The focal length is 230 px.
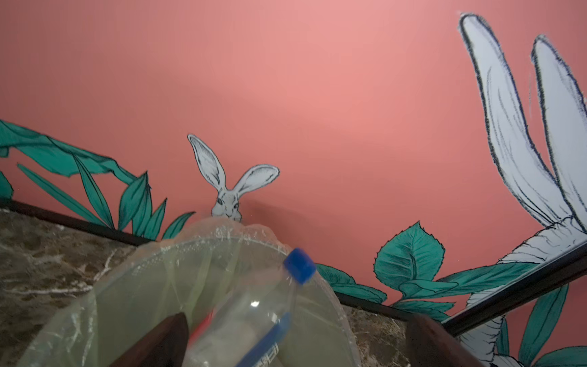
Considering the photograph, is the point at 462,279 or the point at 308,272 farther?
the point at 462,279

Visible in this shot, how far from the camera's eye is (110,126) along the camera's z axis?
1.307 feet

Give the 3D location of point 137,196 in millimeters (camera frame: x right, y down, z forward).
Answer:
(-332, 27, 485)

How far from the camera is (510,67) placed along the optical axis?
0.965 ft

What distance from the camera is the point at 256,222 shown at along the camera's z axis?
1.623 ft

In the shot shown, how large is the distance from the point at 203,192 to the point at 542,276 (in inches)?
28.33

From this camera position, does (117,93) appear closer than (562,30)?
No

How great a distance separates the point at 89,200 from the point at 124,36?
1.183 ft

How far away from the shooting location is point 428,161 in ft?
1.23

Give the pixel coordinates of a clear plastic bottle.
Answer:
(251, 324)

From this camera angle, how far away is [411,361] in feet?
0.28

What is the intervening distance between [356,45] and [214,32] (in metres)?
0.18

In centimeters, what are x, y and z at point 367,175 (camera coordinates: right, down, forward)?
(13.1, -1.1, 40.2)

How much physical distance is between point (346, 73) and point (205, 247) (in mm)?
280

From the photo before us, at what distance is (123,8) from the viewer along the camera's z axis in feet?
1.00

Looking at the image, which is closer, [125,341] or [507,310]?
[125,341]

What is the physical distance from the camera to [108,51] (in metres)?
0.33

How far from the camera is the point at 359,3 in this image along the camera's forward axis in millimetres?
278
